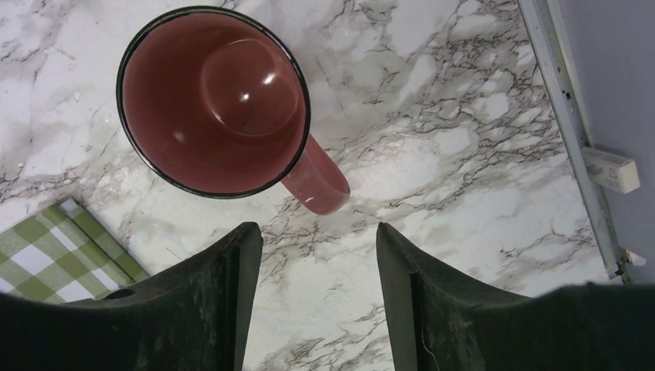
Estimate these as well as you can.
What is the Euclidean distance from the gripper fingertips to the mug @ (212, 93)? Close to 0.163 m.
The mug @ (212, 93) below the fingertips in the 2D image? No.
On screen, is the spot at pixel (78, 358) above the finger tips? No.
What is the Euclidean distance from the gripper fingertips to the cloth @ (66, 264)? Close to 0.284 m.
